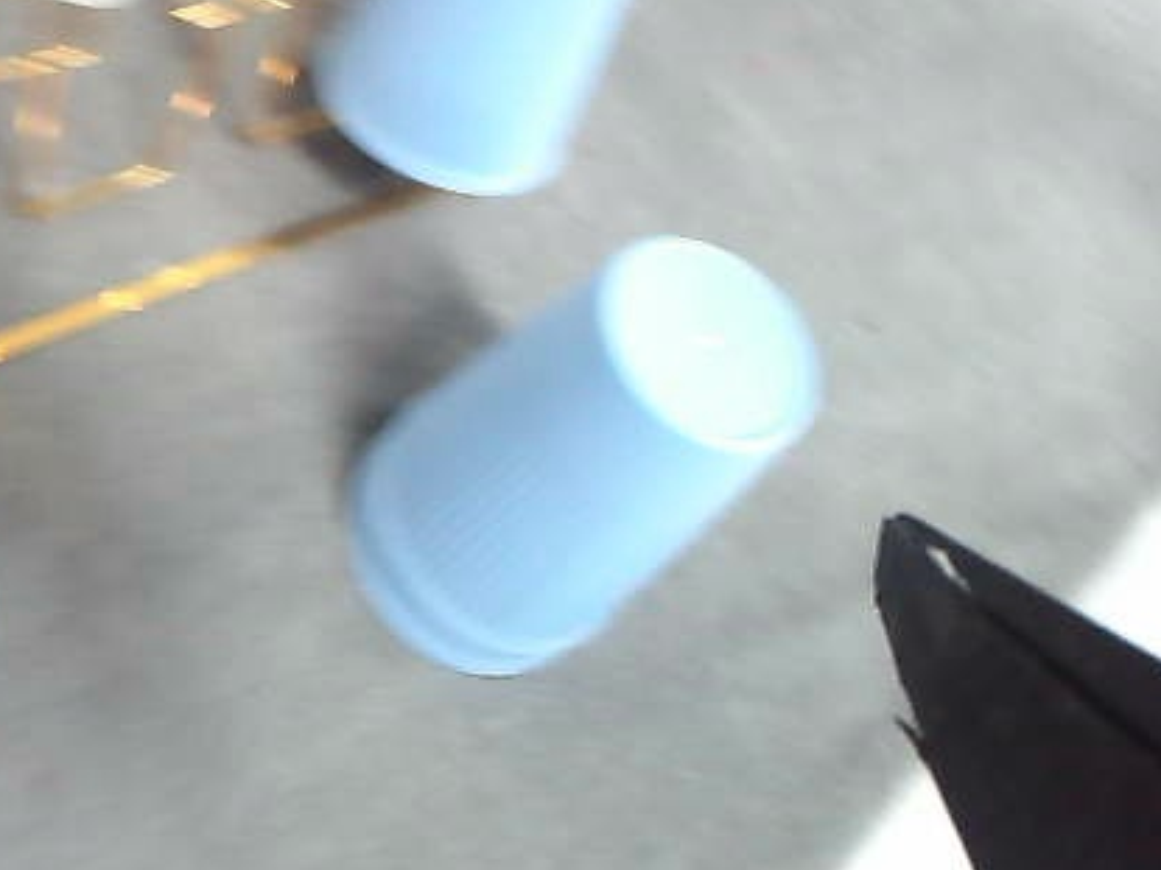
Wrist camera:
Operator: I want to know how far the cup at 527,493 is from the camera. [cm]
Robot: 30.7
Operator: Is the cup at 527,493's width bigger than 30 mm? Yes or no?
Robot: Yes.
